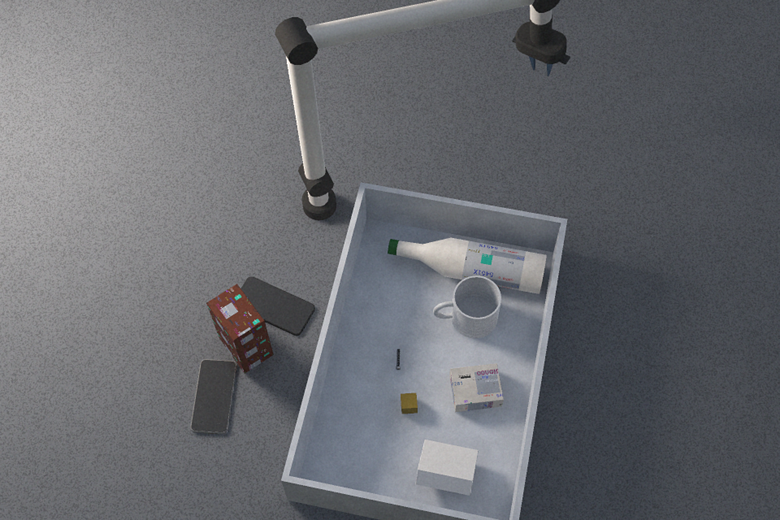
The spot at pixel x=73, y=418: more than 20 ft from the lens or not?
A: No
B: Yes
A: No
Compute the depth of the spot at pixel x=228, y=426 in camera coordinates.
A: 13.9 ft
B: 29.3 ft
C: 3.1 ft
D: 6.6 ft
D: 6.6 ft
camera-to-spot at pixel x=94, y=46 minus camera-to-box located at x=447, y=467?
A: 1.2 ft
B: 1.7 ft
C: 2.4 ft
B: 1.7 ft
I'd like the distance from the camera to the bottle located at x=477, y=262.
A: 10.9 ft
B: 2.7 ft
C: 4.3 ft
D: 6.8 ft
D: 6.8 ft
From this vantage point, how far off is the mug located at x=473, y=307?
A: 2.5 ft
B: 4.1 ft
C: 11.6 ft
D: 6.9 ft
D: 6.9 ft
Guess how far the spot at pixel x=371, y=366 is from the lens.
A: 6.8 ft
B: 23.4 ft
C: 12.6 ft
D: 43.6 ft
A: 6.8 ft
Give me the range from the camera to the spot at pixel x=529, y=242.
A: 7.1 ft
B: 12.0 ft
A: 7.1 ft
